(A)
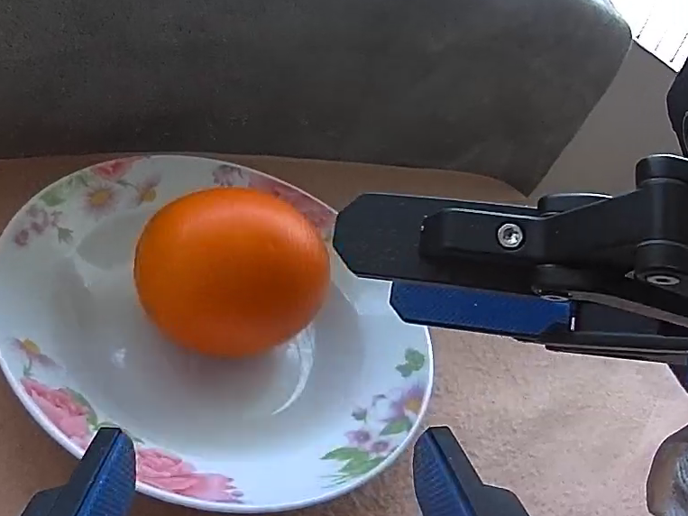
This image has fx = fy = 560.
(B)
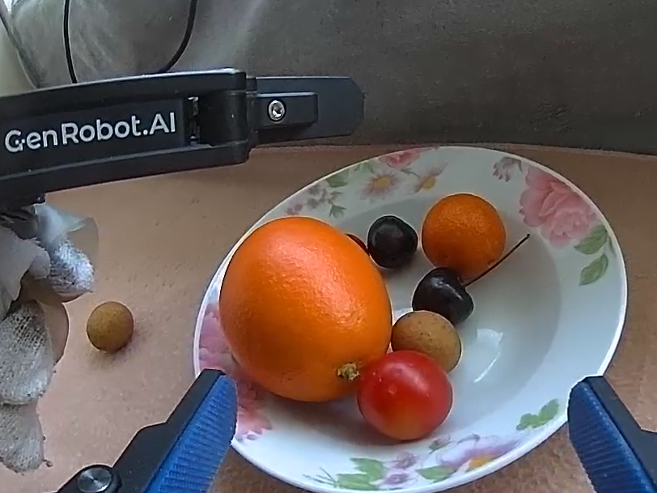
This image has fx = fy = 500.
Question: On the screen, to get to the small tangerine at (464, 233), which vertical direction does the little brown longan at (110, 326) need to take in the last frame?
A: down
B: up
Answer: B

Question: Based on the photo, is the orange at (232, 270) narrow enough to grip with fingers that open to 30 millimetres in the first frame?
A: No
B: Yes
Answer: A

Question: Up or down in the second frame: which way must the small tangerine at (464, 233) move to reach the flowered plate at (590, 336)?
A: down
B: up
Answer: A

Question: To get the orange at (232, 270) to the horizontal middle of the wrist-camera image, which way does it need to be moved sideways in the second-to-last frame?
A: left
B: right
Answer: B

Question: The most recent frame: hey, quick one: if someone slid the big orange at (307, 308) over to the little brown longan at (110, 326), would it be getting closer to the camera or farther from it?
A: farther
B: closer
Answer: A

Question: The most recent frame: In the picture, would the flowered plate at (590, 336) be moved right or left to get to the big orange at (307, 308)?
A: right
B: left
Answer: B

